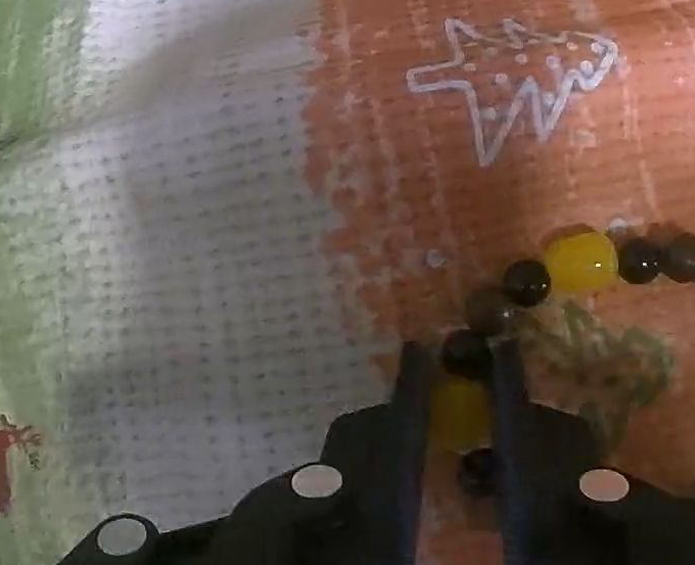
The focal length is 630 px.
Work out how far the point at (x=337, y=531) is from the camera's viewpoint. 8 centimeters or so.
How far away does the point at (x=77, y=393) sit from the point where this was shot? It's about 13 centimeters away.
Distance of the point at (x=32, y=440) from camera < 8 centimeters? no
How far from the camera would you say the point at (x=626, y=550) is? Looks like 7 centimeters.
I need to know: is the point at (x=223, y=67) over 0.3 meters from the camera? no
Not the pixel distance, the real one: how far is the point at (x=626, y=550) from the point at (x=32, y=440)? Approximately 13 centimeters.
